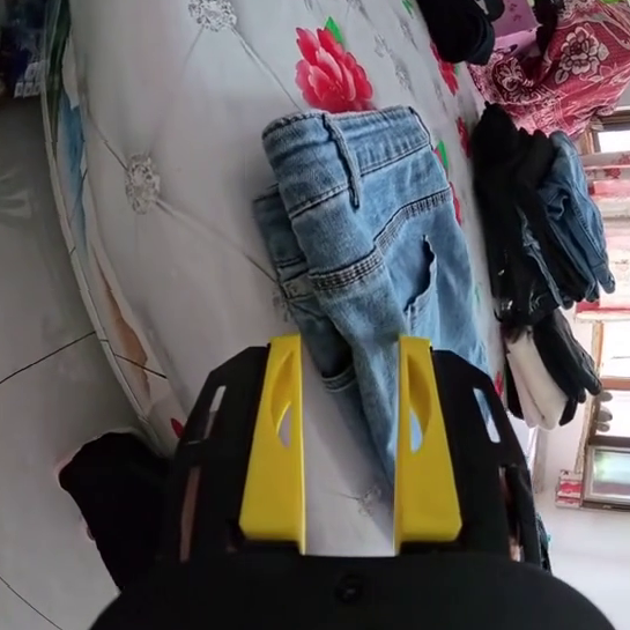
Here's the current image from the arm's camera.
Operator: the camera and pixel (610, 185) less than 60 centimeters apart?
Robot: nope
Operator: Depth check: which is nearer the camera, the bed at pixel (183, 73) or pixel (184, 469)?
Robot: Pixel (184, 469).
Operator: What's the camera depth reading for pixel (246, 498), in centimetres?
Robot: The camera is 6.6 centimeters from pixel (246, 498).
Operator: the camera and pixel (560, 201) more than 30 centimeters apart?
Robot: yep
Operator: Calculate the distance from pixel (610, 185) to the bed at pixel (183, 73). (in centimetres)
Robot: It comes to 184.5 centimeters.
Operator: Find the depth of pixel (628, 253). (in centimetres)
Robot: 119.8 centimeters.
